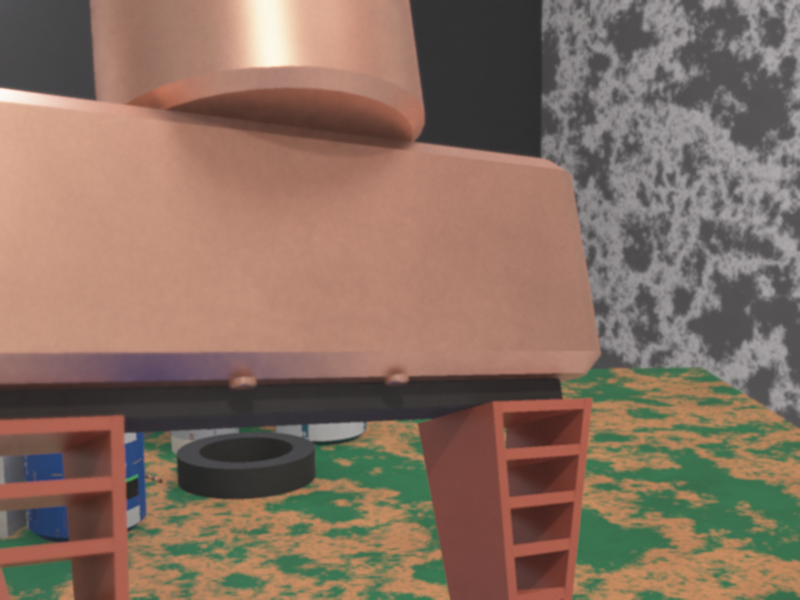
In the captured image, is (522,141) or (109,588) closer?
(109,588)

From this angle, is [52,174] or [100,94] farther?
[100,94]

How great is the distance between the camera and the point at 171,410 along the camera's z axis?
19.3cm

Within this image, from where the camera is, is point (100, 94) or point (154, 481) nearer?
point (100, 94)

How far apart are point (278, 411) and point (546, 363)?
0.064m

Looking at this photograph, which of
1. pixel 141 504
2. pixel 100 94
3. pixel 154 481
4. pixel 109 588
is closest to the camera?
pixel 109 588

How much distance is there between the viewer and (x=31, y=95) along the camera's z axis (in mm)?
187

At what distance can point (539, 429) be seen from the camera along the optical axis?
25.2 centimetres

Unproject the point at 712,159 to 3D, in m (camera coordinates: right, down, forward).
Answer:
(1.113, -0.501, 3.804)

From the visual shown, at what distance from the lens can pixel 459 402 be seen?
229 mm

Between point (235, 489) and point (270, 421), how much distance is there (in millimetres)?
622

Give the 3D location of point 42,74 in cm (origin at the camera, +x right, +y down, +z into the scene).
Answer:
(-118.5, -74.8, 353.9)

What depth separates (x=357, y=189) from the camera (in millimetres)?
217

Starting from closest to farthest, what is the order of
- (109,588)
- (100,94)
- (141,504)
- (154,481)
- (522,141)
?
1. (109,588)
2. (100,94)
3. (141,504)
4. (154,481)
5. (522,141)

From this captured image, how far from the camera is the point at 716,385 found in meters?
1.200

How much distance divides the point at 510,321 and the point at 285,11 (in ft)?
0.262

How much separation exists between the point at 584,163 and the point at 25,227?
4333 millimetres

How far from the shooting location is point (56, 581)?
2.166ft

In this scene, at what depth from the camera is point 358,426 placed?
97.8 centimetres

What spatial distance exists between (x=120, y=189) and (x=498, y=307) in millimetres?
84

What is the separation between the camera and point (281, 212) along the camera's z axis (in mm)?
205

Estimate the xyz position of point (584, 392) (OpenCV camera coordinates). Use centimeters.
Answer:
(20.3, 10.2, 117.2)

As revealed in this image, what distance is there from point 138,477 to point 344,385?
57.0 centimetres
